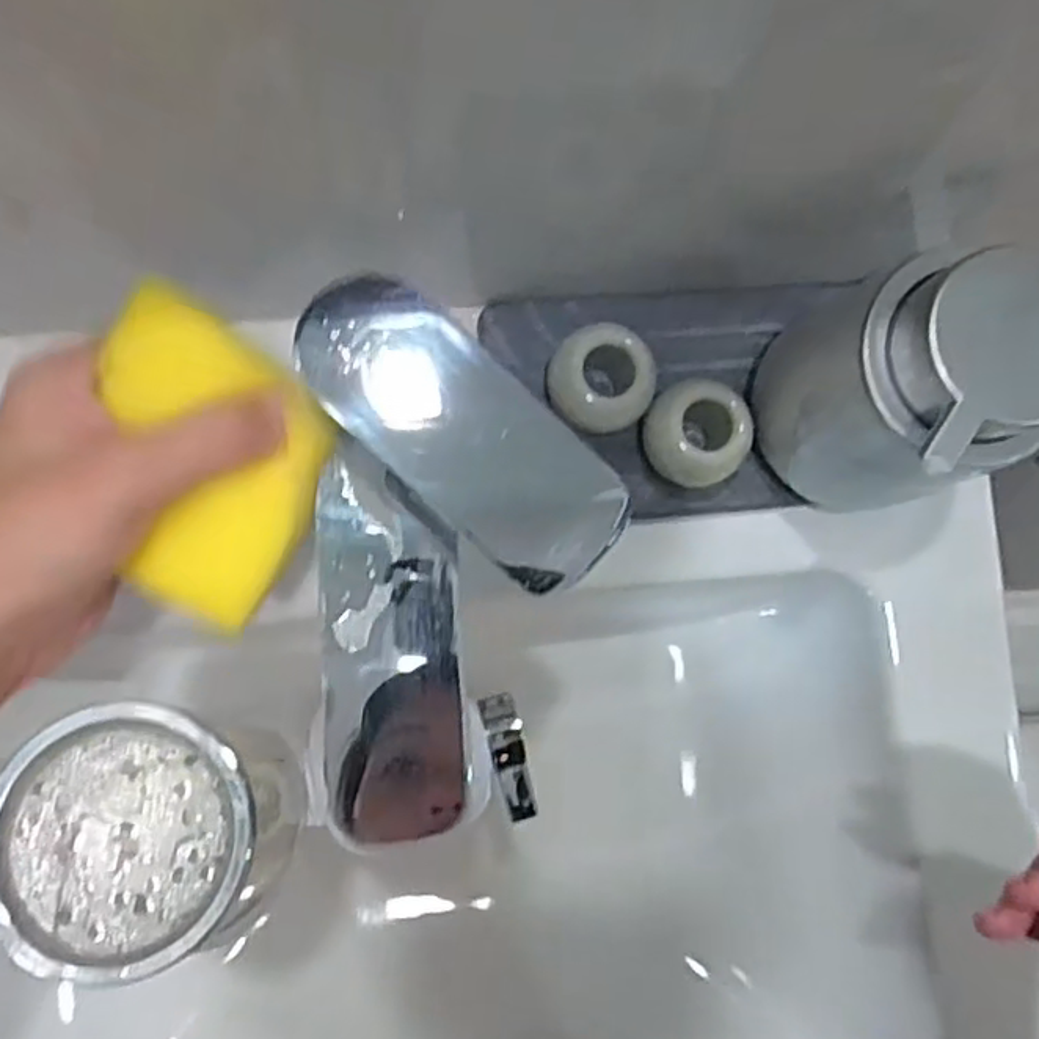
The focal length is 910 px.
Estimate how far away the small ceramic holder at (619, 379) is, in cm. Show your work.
Edges: (600, 323), (600, 434)
Real size: about 4.6 cm
Size in the image = 434 - 323 = 111 px
Distance = focal length * real size / size in the image = 910 * 4.6 / 111 = 37.7 cm
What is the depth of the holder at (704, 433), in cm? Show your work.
Edges: (641, 433), (753, 433)
Real size: about 4.7 cm
Size in the image = 753 - 641 = 112 px
Distance = focal length * real size / size in the image = 910 * 4.7 / 112 = 38.2 cm
